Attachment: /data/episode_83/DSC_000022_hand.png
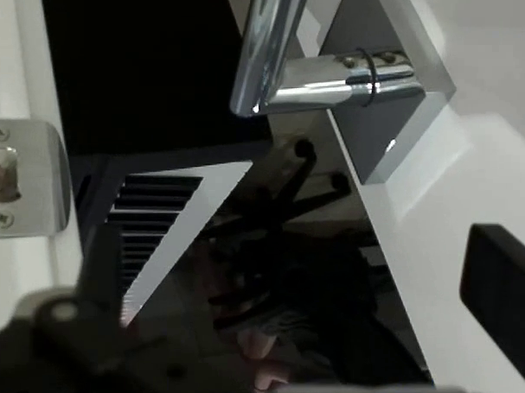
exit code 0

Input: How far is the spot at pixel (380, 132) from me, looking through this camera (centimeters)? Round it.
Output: Approximately 27 cm.
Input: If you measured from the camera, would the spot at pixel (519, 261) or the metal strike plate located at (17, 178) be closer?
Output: The spot at pixel (519, 261) is the nearer one.
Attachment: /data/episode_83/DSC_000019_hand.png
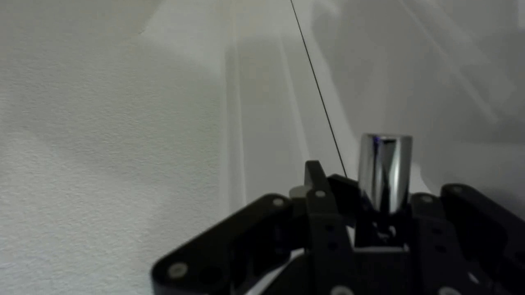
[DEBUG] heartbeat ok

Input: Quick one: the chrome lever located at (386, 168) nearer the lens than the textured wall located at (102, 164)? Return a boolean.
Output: True
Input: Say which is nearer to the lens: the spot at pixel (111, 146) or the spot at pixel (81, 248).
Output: Going with the spot at pixel (81, 248).
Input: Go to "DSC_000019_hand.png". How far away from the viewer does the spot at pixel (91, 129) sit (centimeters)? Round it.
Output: The spot at pixel (91, 129) sits about 39 cm away.
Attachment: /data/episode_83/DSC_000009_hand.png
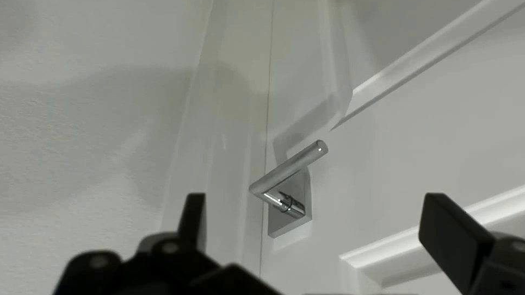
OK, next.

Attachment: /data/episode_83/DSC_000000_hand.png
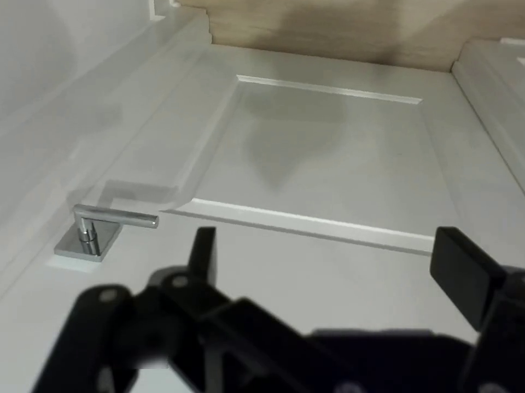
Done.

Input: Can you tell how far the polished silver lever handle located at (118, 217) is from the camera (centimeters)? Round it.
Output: 51 cm or so.
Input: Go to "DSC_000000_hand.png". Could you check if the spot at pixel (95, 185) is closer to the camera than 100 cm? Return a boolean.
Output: True
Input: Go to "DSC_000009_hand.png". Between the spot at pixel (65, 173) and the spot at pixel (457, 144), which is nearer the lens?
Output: That's the spot at pixel (457, 144).
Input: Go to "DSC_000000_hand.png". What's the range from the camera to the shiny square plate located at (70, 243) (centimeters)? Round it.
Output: I'd estimate 55 cm.
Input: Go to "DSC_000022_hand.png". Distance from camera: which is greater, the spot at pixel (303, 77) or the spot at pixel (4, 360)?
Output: The spot at pixel (303, 77) sits farther back.
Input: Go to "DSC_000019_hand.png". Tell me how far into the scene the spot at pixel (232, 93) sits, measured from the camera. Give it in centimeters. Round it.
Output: Roughly 45 cm from the viewpoint.
